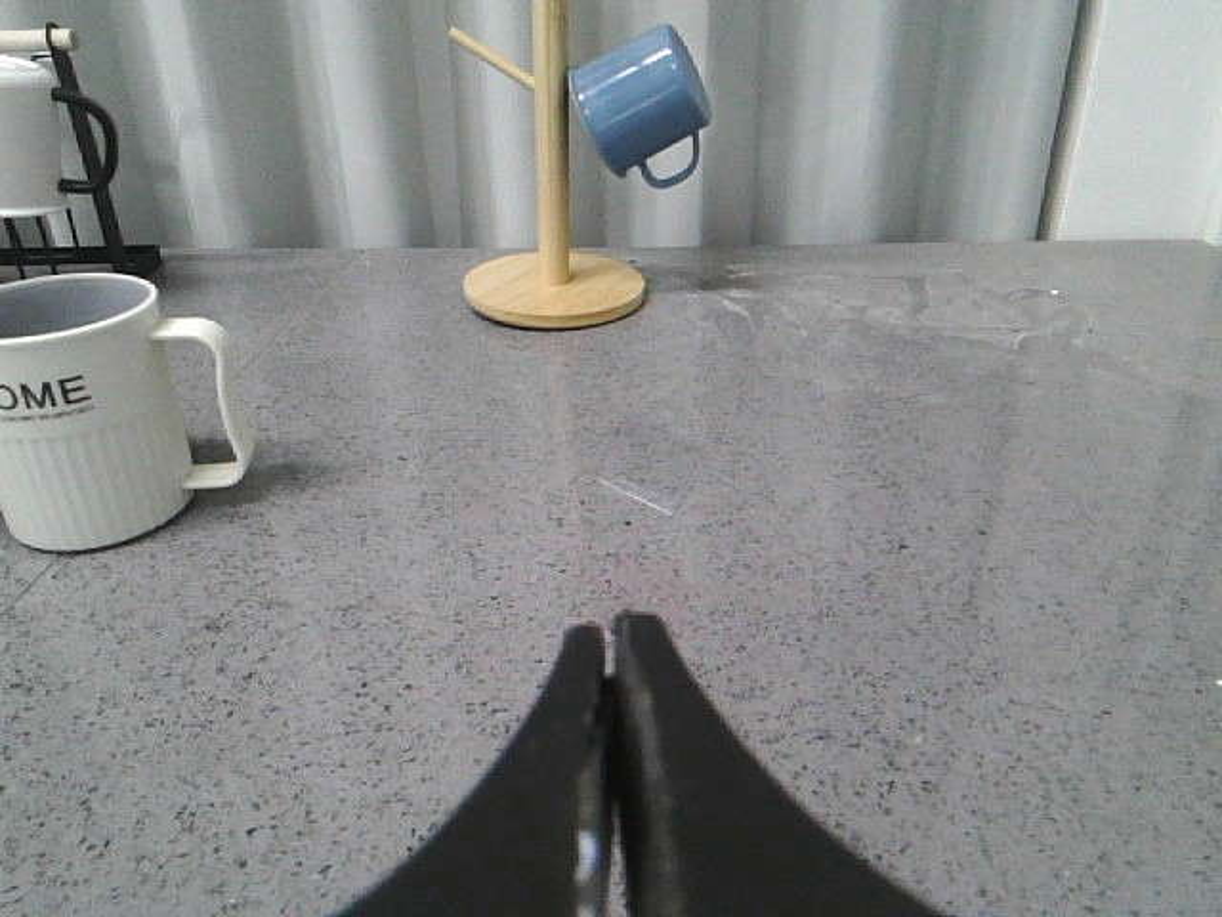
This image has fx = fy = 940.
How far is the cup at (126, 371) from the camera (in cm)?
40.4
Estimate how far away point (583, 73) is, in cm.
57.8
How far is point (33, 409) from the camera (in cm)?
35.9
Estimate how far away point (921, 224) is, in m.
0.80
